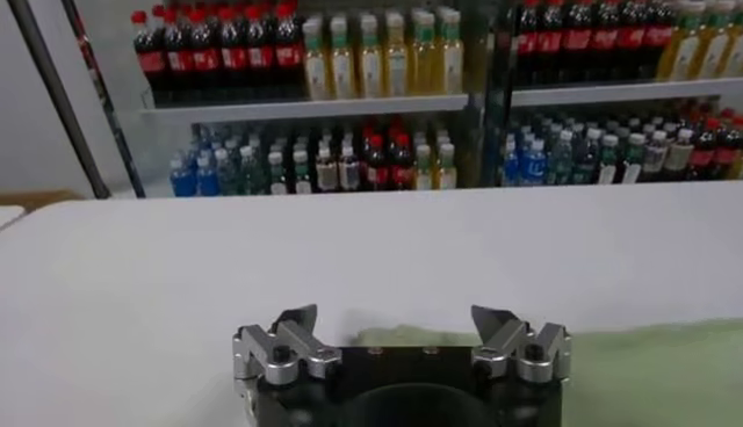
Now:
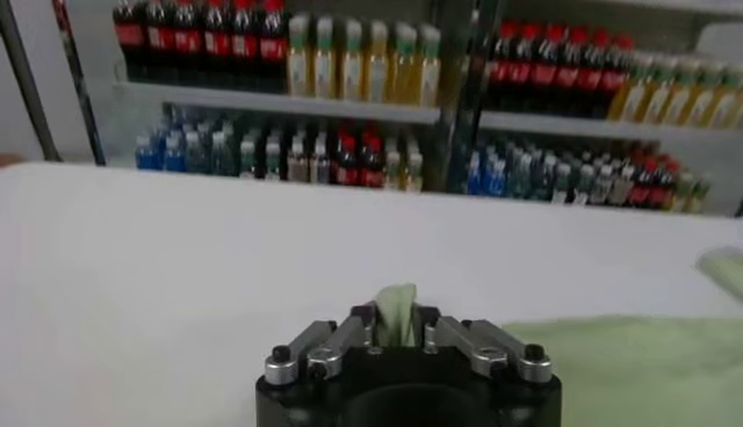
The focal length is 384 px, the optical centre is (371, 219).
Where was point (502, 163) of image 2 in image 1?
[540, 141]
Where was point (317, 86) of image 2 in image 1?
[337, 87]
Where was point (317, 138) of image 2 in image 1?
[343, 140]
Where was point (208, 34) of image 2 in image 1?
[224, 50]
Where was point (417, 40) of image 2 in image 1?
[435, 23]
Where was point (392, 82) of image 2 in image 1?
[414, 72]
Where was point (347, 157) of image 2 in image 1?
[375, 155]
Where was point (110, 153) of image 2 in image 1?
[149, 179]
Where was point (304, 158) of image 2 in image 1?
[332, 162]
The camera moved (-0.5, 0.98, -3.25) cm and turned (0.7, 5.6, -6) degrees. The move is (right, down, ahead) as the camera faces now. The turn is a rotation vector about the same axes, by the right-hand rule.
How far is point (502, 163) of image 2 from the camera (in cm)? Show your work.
Same point in image 1: (540, 141)
Lens distortion: small
With the camera's turn undone = (540, 141) rotated by (-0.7, -5.6, 6) degrees = (503, 164)
Parallax in x = 503 - 502 = 1 px, too small to triangulate
Depth by eye ≈ 119.3 cm
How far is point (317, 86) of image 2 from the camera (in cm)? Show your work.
Same point in image 1: (337, 87)
Lens distortion: small
With the camera's turn undone = (337, 87) rotated by (-0.7, -5.6, 6) degrees = (313, 86)
Parallax in x = 313 - 317 = -4 px, too small to triangulate
Depth by eye ≈ 105.1 cm
